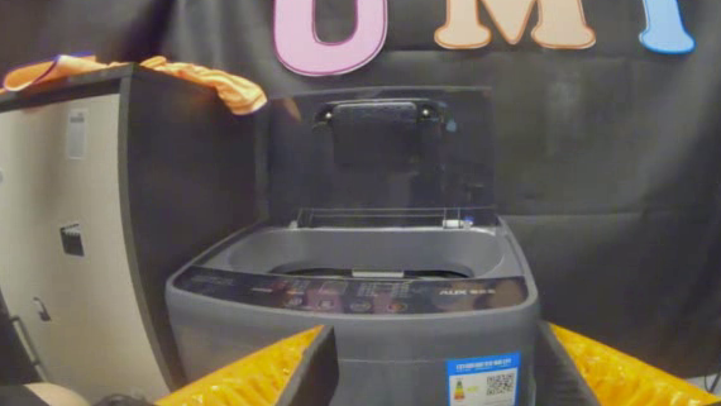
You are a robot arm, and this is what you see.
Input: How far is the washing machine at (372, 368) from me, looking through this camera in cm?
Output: approx. 33.4 centimetres
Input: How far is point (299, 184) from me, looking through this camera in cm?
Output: approx. 65.5 centimetres
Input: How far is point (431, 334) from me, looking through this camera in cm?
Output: approx. 32.4 centimetres
